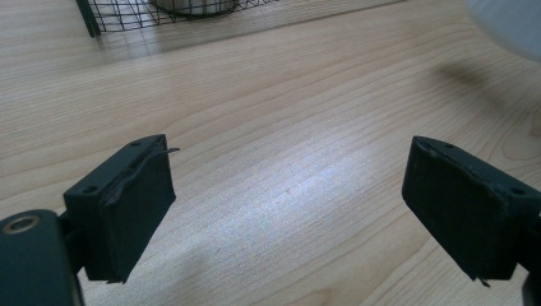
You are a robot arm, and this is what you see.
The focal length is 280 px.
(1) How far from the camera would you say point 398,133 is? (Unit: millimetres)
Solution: 198
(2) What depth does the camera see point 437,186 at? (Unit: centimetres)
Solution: 8.6
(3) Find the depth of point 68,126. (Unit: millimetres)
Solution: 163
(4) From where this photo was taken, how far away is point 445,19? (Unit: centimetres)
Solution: 30.7
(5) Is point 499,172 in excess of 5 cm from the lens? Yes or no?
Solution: yes
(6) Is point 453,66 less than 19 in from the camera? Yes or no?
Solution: yes
